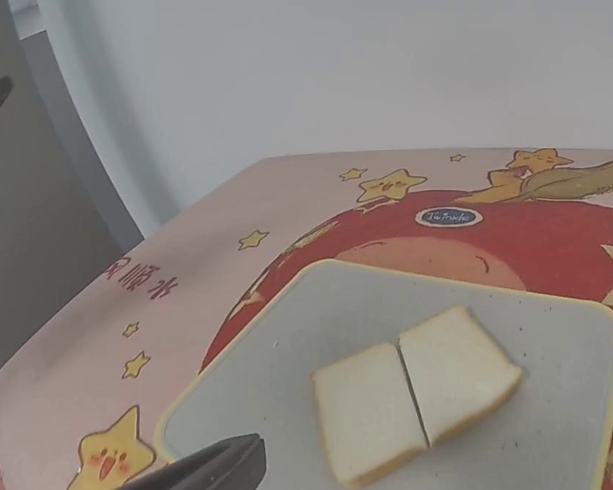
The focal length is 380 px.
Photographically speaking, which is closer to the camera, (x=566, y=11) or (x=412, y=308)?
(x=412, y=308)

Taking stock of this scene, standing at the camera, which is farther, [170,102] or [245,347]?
[170,102]

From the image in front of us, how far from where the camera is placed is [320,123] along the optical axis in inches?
23.96

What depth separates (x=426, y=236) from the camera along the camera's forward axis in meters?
0.325

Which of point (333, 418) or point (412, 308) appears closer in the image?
point (333, 418)

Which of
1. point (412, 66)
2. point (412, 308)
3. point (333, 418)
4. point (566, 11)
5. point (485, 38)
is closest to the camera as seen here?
point (333, 418)

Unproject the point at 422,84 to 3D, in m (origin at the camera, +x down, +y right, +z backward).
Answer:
(-0.212, 0.140, -0.455)

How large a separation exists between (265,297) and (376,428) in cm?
18.2

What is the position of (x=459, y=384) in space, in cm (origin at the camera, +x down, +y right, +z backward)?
(7.5, 7.6, -17.8)

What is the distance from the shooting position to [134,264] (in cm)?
54.0

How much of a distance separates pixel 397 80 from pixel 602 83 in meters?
0.263

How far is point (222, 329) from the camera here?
1.087 ft

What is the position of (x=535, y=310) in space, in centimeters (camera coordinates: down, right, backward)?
(4.2, 14.1, -20.4)

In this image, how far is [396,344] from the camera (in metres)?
0.232

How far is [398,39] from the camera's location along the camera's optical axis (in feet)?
1.450

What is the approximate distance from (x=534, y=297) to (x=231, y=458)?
0.207 meters

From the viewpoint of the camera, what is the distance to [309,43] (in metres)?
0.537

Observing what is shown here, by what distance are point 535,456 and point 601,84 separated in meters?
0.388

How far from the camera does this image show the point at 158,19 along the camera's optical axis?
2.412 ft

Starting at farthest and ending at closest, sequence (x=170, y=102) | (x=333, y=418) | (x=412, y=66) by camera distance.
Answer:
1. (x=170, y=102)
2. (x=412, y=66)
3. (x=333, y=418)

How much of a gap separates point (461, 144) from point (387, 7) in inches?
8.09

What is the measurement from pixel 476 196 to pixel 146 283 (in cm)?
39.7

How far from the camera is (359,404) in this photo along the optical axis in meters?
0.200
